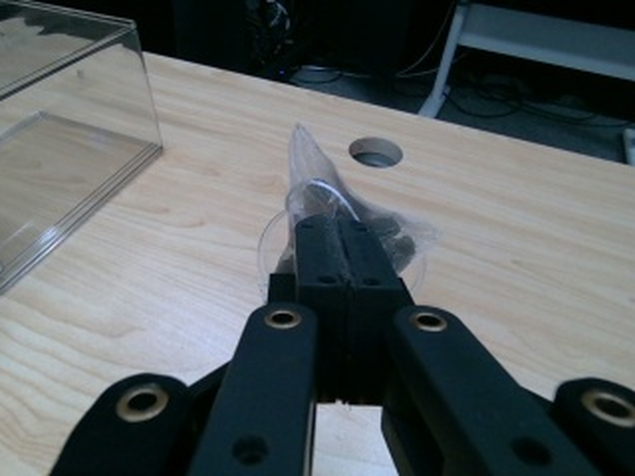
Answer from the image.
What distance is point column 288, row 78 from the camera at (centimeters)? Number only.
177.0

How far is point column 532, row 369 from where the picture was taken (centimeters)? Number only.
25.4

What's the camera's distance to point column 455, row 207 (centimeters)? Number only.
35.3

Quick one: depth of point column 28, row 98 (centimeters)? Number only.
24.4

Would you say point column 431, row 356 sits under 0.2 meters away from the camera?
yes

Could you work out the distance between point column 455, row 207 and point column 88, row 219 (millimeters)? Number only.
286

